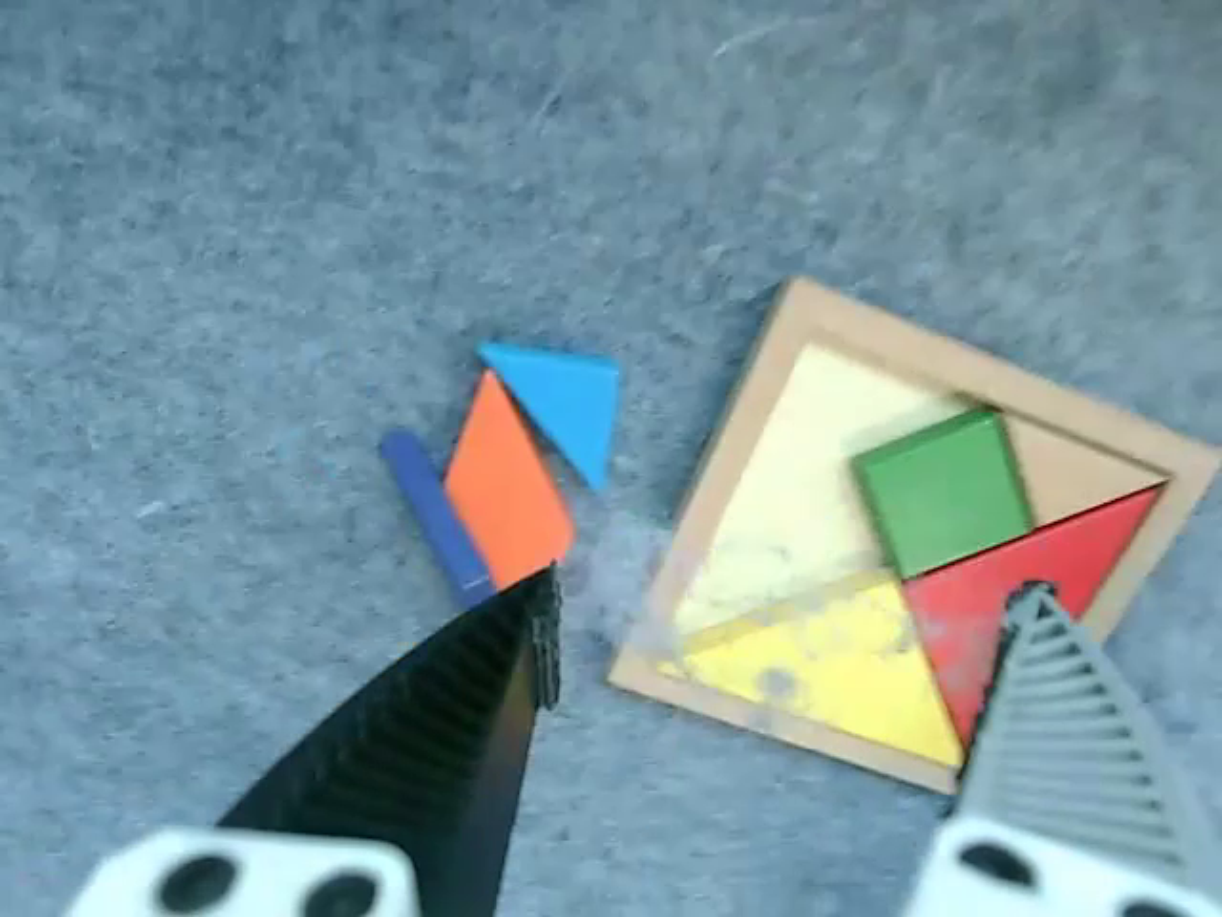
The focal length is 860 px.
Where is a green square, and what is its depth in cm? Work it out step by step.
Location: (944, 495)
Edge pixels: (874, 518), (1015, 465)
Span in the image = sqrt((1015 - 874)^2 + (518 - 465)^2) = 151 px
Actual span: about 3.7 cm
Distance from the camera = focal length * actual span / span in the image = 860 * 3.7 / 151 = 21.1 cm
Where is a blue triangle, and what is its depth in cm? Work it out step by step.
Location: (566, 392)
Edge pixels: (535, 421), (606, 359)
Span in the image = sqrt((606 - 535)^2 + (421 - 359)^2) = 94 px
Actual span: about 2.3 cm
Distance from the camera = focal length * actual span / span in the image = 860 * 2.3 / 94 = 21.0 cm
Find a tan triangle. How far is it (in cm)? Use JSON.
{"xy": [1072, 476], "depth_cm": 21.9}
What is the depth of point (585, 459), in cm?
21.6
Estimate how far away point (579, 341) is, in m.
0.215
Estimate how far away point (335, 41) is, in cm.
19.3
